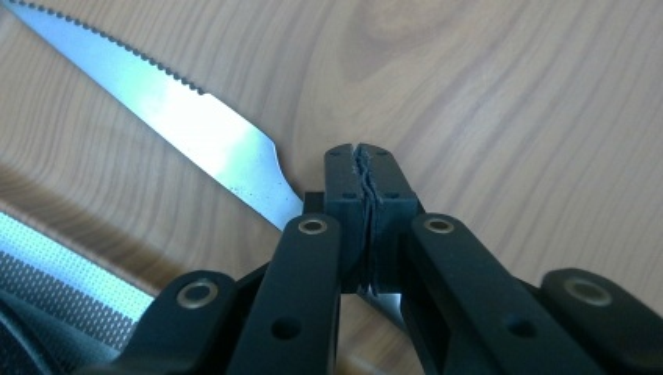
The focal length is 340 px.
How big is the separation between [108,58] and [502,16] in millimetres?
131

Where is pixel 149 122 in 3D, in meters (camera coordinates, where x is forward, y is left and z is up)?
(0.110, 0.060, 0.021)

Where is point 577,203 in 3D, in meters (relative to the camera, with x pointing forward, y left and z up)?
(0.112, -0.082, -0.005)

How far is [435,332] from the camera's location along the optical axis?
6.7 cm

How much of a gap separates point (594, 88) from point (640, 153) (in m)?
0.027

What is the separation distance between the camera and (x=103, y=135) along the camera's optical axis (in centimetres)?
11.0

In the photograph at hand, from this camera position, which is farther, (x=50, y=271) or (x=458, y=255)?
(x=50, y=271)

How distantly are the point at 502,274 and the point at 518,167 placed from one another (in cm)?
6.5

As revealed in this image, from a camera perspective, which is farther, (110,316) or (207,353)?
(110,316)

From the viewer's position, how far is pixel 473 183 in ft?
0.366

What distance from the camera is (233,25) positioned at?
11.1cm

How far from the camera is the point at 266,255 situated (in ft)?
0.362

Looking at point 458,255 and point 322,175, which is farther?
point 322,175

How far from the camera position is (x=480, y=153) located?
0.366 ft

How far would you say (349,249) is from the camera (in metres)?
0.081

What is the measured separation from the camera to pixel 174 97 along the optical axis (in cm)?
11.1

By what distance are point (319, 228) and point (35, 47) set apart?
11.5cm
